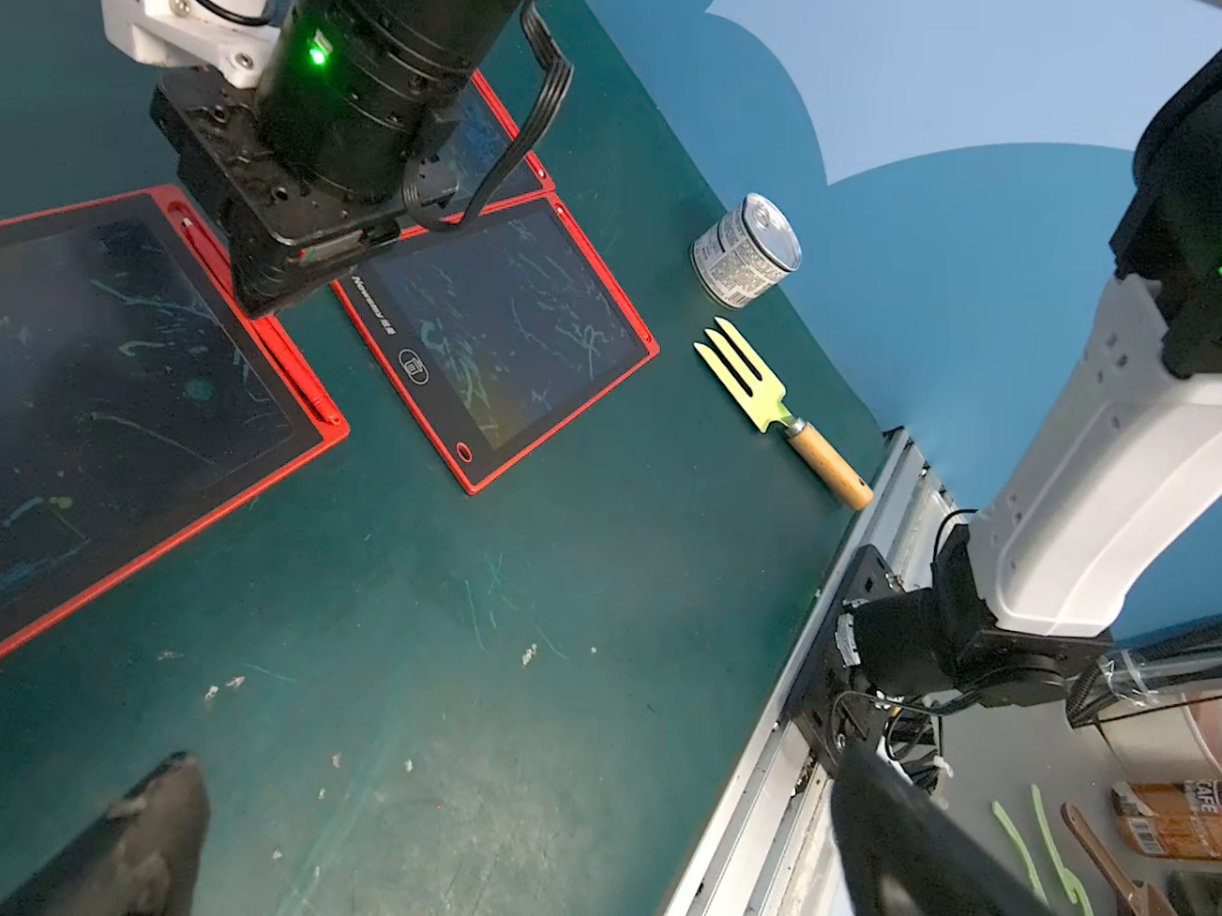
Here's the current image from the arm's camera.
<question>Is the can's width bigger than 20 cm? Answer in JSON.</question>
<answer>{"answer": false}</answer>
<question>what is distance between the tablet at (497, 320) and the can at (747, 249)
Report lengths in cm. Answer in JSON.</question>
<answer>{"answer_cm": 24.9}</answer>
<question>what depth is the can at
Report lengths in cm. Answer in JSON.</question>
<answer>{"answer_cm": 51.7}</answer>
